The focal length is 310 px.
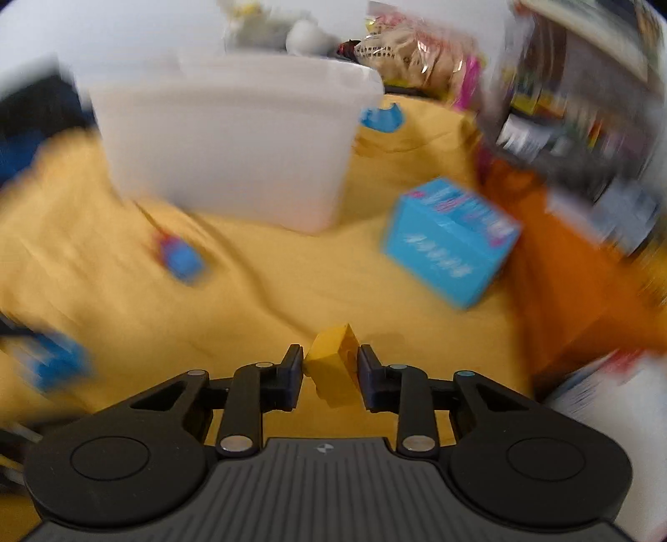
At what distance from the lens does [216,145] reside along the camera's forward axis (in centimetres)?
21.7

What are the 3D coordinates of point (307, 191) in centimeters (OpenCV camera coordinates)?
(-1.9, -7.3, 24.6)

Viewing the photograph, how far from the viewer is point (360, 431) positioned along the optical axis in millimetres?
160

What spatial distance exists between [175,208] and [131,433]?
0.829ft

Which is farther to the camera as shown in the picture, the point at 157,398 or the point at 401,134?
the point at 401,134

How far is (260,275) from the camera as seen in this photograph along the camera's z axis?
0.23 metres

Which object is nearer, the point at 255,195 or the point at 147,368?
the point at 147,368

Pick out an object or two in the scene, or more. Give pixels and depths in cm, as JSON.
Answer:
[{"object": "tilted yellow brick", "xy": [332, 377], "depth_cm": 12.4}]

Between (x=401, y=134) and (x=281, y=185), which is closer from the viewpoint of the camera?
(x=281, y=185)

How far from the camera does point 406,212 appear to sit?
0.24m

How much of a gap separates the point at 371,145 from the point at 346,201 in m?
0.12

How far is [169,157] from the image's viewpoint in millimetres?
226

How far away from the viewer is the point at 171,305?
201 mm

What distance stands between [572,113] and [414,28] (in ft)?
1.00

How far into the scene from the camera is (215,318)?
0.658 ft

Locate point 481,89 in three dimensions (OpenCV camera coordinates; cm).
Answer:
(27.3, -34.3, 43.4)

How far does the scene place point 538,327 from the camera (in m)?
0.20

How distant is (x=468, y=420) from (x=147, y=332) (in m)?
0.20
